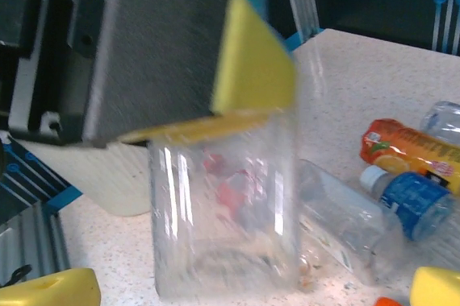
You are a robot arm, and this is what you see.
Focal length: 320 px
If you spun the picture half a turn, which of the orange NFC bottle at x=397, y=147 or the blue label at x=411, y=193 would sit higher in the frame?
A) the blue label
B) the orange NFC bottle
A
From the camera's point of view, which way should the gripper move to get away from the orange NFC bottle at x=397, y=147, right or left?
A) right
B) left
B
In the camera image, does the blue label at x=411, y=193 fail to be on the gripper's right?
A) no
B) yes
A
